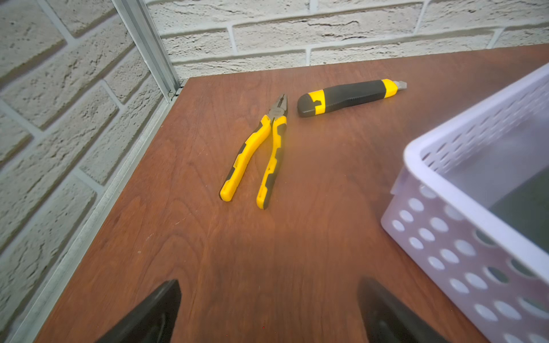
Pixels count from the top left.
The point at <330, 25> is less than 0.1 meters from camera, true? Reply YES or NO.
NO
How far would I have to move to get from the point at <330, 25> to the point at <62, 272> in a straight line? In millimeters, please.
503
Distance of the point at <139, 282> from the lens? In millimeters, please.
168
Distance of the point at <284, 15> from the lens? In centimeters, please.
32.5
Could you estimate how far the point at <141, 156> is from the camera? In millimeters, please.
277
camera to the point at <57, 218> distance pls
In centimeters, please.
23.0
